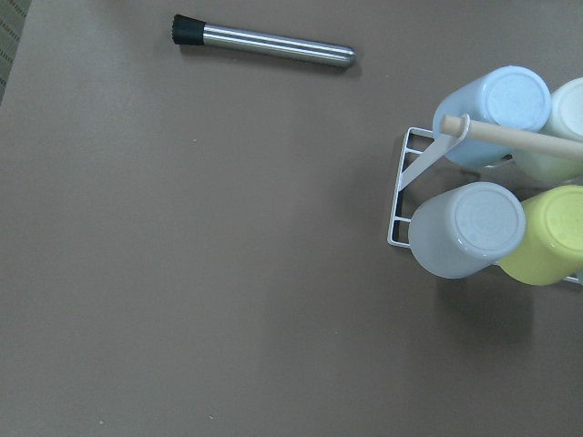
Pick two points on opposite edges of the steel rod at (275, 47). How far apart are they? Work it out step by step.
Physical size ~ 20.7 cm
Edges: (172, 28), (354, 63)
Apparent size = sqrt((354 - 172)**2 + (63 - 28)**2) = 185 px
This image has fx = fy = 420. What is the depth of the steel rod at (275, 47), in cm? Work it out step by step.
Depth = focal length * physical size / apparent size = 420 * 20.7 / 185 = 47.0 cm
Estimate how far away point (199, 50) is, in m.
0.488
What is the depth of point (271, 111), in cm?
47.7
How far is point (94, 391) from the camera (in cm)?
42.0
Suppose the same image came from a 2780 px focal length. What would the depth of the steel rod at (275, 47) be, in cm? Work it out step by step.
Depth = focal length * physical size / apparent size = 2780 * 20.7 / 185 = 311.1 cm
